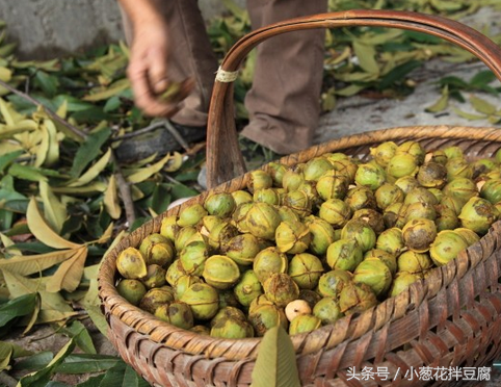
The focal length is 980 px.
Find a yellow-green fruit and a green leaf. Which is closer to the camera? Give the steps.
Yellow-green fruit: at (232, 329), depth ≈ 111.2 cm
Green leaf: at (87, 363), depth ≈ 131.7 cm
Compare the depths: 111.2 < 131.7
Answer: yellow-green fruit
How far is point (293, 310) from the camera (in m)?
1.145
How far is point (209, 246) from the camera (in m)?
1.256
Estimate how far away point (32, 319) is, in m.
1.453
